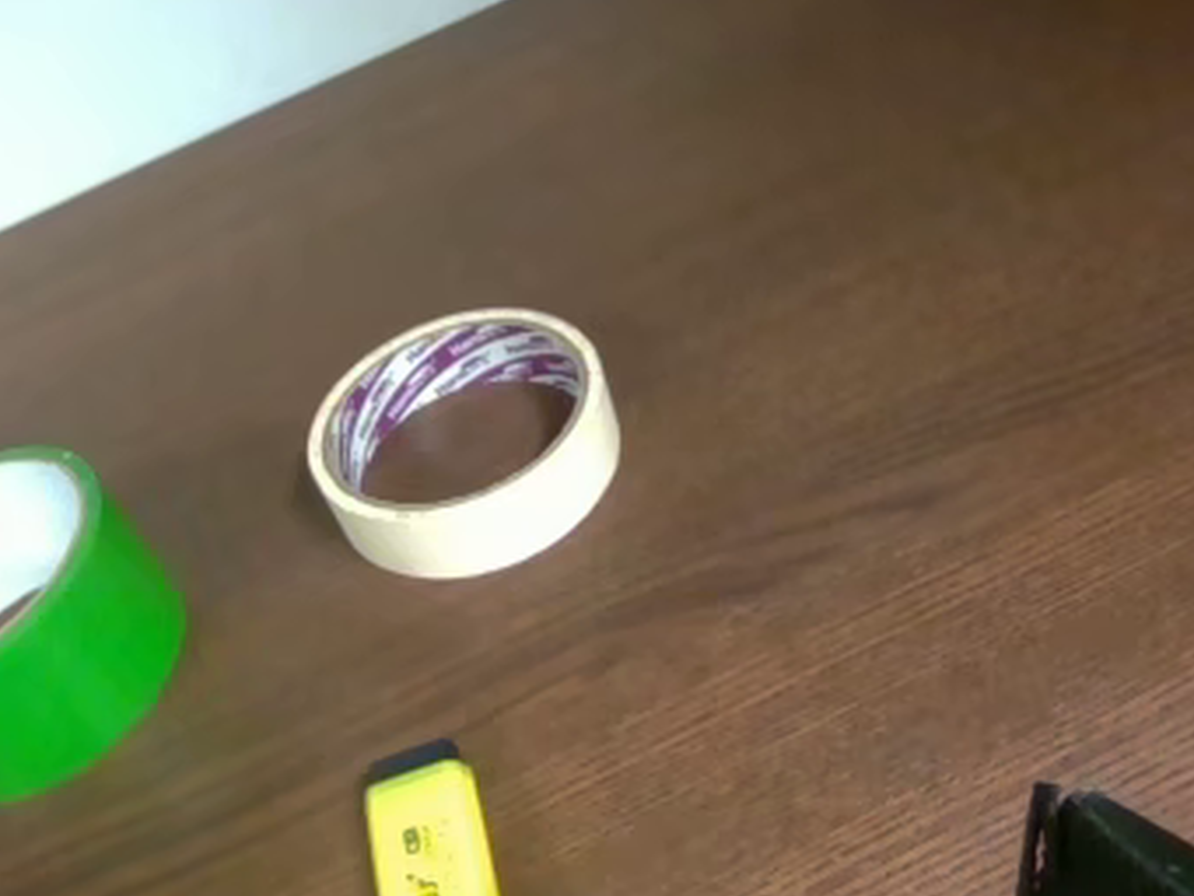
In a mirrored, selfie-style preview of this shot, which way from the green-rimmed tape roll located at (22, 666) is the cream-coloured paper tape roll located at (467, 537): right or left? Format: JSON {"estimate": "left"}
If you cut out the green-rimmed tape roll located at (22, 666) and the cream-coloured paper tape roll located at (467, 537) and pasted them in a row reversing their left-to-right order, which would be leftmost, the cream-coloured paper tape roll located at (467, 537) or the green-rimmed tape roll located at (22, 666)? Format: JSON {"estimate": "the cream-coloured paper tape roll"}
